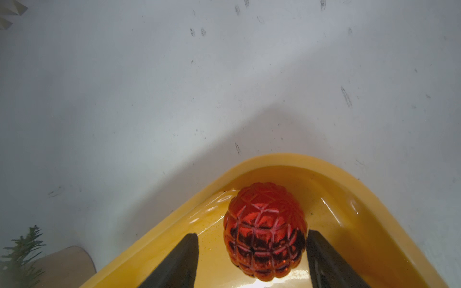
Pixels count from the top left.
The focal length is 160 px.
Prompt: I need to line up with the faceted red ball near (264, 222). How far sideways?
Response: 1.0 centimetres to the right.

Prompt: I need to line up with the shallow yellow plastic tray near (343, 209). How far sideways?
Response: 7.6 centimetres to the right.

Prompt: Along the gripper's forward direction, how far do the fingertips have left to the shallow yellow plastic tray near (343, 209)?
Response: Around 3.0 centimetres.

